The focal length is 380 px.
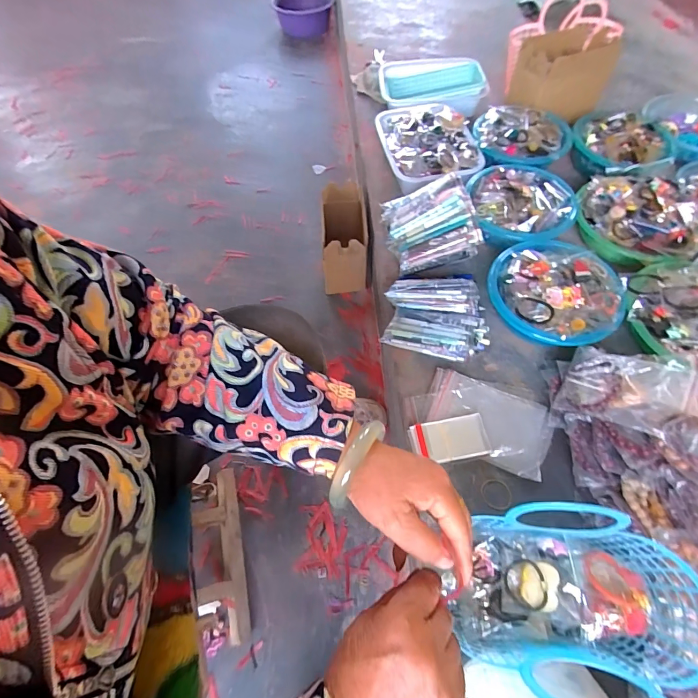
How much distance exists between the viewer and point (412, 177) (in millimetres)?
849

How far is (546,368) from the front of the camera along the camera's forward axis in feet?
2.23

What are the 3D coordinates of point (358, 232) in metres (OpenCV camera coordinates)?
(0.026, -0.322, 1.044)

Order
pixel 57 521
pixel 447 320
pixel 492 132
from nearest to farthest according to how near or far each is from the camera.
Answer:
pixel 57 521 < pixel 447 320 < pixel 492 132

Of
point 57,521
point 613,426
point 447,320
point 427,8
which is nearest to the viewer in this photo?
point 57,521

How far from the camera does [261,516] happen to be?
0.76 metres

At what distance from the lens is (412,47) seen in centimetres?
125.8

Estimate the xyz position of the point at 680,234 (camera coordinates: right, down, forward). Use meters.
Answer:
(0.615, -0.214, 0.703)

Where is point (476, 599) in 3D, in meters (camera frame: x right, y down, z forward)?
(0.147, 0.288, 0.447)

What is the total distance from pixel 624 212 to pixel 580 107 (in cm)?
43.5

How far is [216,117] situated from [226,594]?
157.3 cm

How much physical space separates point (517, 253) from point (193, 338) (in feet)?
2.01

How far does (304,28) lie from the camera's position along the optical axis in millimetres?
1736

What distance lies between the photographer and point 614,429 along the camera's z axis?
544mm

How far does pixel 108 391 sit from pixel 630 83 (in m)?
1.52

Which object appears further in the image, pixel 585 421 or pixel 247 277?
pixel 247 277

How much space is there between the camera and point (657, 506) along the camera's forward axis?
516 mm

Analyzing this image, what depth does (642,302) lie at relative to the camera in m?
0.66

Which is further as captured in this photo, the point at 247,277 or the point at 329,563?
the point at 247,277

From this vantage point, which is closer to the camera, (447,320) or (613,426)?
(613,426)

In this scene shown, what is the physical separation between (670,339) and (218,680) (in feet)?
3.03

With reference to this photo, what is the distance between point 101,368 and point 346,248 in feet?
2.24

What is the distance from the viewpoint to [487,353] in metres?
0.70
